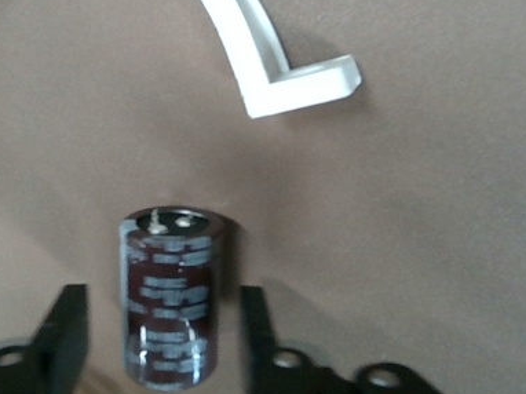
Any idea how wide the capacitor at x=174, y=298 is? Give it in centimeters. I'd say 2.7 centimeters.
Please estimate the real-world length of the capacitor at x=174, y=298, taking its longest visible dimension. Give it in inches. I'd say 2.0 inches.
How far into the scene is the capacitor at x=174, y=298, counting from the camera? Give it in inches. The camera is 5.7 inches from the capacitor at x=174, y=298.
